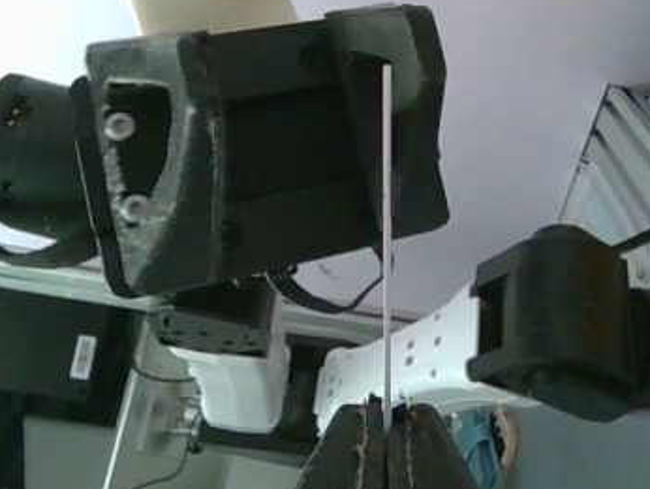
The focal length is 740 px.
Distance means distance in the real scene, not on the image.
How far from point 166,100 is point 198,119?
0.058m

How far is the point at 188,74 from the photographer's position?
131 mm

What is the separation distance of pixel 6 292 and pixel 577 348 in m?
0.745

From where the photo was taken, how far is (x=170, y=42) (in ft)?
0.450

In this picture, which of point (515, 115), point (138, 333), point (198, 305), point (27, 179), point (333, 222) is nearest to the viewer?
point (333, 222)

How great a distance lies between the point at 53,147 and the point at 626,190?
1.502 feet

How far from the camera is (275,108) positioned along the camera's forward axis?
0.210 m

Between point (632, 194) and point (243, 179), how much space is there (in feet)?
1.468

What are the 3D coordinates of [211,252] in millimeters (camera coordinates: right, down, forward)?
(-27, 2, 179)

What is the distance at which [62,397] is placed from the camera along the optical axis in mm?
935

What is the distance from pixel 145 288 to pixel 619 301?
0.847ft

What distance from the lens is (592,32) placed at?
2.011 feet

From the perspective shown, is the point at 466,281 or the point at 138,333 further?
the point at 138,333

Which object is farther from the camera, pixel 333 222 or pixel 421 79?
pixel 333 222

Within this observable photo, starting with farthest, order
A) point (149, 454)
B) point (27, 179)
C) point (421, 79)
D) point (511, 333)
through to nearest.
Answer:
point (149, 454)
point (511, 333)
point (27, 179)
point (421, 79)

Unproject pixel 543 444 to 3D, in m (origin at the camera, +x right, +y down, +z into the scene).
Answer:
(0.201, 0.182, 0.678)

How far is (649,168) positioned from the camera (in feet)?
1.776

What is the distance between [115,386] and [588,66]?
2.254ft

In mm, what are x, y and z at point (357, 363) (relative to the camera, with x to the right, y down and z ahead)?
(23, 78, 500)

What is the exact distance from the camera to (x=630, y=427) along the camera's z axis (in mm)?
517

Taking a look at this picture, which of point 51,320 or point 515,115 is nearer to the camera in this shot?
point 515,115

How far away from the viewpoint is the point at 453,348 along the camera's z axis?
1.349 ft

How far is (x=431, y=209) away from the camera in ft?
0.632
